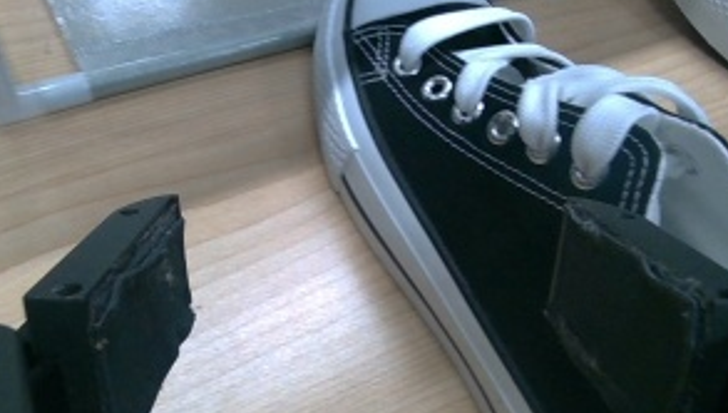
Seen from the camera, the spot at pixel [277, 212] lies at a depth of 193 millimeters.
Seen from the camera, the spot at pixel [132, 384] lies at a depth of 78 millimeters.
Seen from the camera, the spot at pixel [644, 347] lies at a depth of 81 millimeters.
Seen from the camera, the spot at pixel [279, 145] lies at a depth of 211 millimeters.
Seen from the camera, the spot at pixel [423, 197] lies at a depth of 174 millimeters.
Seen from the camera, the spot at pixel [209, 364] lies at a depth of 157 millimeters.
